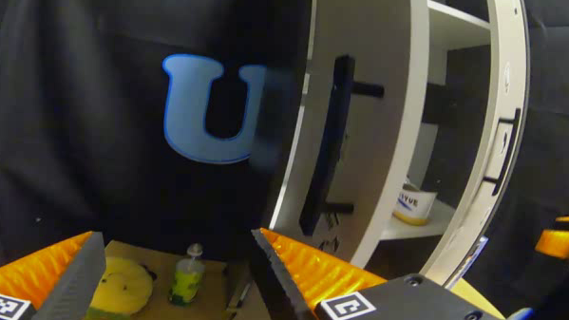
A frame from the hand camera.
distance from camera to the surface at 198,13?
682 millimeters
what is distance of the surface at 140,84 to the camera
679 millimeters
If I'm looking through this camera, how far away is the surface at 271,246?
147 millimeters
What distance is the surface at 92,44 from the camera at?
602 millimeters
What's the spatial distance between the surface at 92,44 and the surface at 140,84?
183 millimeters
